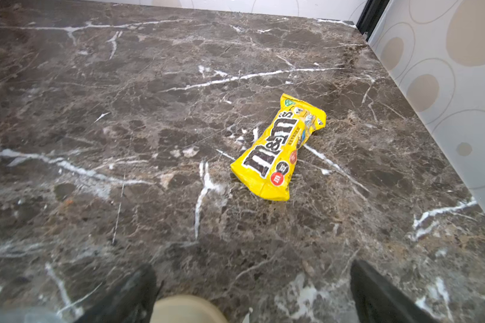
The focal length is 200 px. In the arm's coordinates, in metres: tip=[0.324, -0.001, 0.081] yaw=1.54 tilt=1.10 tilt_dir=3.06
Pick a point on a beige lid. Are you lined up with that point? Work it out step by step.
Beige lid: pixel (185, 316)
Going straight down, the gripper lands at: (245, 288)
Error right in the image: about -0.038 m
Error up in the image: about -0.016 m
Image right, in the arm's axes = (cos(yaw), sin(yaw)) = (cos(1.54), sin(1.54)) = (0.031, 1.000)
Image up, in the arm's axes = (-sin(yaw), cos(yaw)) = (-1.000, 0.031)
Move = error right * image right + error up * image up = -0.038 * (0.031, 1.000) + (-0.016) * (-1.000, 0.031) = (0.015, -0.038) m
Target = tip + move = (0.324, -0.001) + (0.015, -0.038) = (0.339, -0.039) m
Length of the move = sqrt(0.015^2 + (-0.038)^2) = 0.041 m
Lined up (within 0.02 m)? 0.041 >= 0.02, so no
